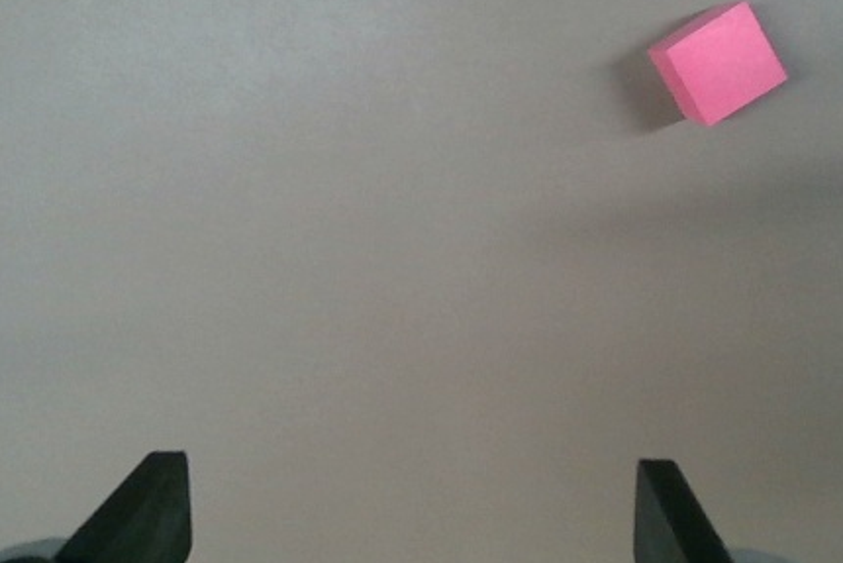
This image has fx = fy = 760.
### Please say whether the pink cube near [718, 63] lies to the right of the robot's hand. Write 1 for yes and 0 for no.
1

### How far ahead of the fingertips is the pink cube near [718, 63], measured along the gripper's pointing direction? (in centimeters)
34.2

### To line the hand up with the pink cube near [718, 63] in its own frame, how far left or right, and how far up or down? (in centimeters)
17.7 right, 13.1 up

